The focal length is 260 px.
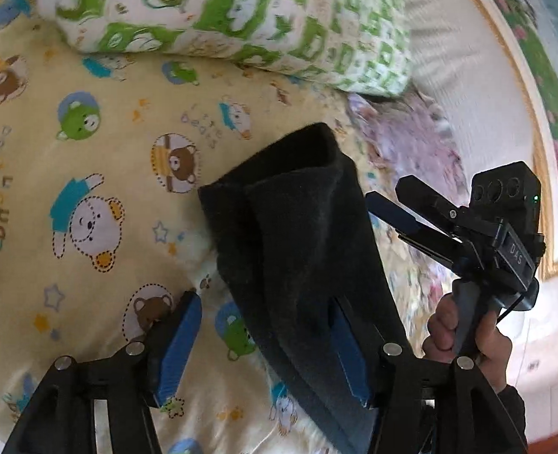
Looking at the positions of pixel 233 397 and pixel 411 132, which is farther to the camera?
pixel 411 132

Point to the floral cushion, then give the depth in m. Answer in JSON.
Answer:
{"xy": [410, 142], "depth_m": 0.410}

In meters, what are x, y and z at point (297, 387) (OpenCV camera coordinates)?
(0.012, 0.090, 0.129)

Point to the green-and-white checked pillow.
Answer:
[227, 1]

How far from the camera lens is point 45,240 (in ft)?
0.217

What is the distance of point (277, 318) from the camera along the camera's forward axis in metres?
0.111

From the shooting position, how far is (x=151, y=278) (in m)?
0.097

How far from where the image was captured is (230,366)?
113 millimetres

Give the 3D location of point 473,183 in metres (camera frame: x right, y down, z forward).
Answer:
(0.208, -0.046, 0.223)

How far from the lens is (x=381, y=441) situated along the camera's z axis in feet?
0.140

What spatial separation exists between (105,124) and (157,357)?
0.329 feet

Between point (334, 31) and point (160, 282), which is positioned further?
point (334, 31)

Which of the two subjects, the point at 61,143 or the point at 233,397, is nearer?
the point at 61,143

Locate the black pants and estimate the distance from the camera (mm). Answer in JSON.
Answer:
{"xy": [295, 249], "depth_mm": 115}

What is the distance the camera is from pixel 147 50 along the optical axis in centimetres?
11.2

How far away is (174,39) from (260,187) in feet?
0.325

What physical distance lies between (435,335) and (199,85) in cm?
27.4

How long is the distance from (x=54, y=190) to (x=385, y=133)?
0.442m

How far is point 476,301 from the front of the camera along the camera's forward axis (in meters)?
0.162

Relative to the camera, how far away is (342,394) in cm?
12.8
